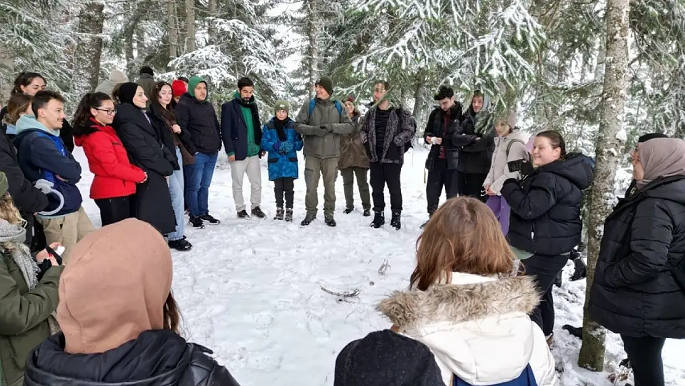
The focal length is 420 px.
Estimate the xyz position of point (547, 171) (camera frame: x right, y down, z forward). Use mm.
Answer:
(1672, -176, 3410)

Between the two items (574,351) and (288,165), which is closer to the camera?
(574,351)

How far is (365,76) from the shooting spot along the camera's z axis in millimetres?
5125

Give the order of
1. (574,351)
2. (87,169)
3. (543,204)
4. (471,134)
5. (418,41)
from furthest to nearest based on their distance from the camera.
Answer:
(87,169) → (471,134) → (418,41) → (574,351) → (543,204)

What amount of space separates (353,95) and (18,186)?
4936 millimetres

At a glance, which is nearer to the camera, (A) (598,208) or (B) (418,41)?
(A) (598,208)

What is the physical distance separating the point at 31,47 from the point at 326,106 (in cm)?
633

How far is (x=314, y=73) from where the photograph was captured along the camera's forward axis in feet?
59.4

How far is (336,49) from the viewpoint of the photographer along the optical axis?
1559cm

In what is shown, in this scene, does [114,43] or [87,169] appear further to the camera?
[114,43]

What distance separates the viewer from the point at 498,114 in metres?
4.73

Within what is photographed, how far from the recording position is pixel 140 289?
135 centimetres

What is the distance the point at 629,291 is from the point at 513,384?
5.94 ft

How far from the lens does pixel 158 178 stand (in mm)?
5195

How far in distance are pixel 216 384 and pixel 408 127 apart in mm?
5760

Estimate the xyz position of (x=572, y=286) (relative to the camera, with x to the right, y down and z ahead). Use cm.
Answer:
(297, 121, 541)

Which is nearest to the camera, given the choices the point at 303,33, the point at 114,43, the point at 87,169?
the point at 87,169

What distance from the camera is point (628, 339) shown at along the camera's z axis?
287cm

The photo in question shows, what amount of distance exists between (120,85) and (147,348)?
4722mm

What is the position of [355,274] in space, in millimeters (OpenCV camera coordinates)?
(158, 1015, 5215)

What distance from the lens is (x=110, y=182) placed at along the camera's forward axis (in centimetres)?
477

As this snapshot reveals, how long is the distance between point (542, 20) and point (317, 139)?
374 cm

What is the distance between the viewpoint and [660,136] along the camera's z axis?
2.83 metres
